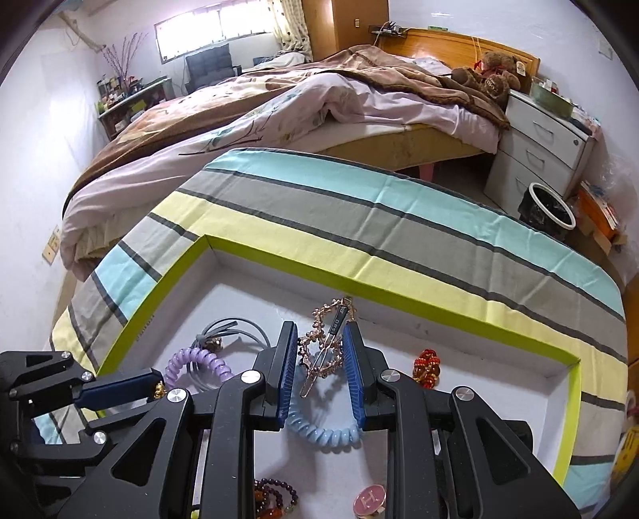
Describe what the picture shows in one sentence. Black gripper jaws reach over a white tray with a green rim holding hair ties and beaded accessories on a striped cloth, with an unmade bed, a teddy bear and a white drawer unit in the background.
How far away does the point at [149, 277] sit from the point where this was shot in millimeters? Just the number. 186
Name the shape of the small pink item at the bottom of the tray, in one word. Round
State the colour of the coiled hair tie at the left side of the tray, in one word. Purple
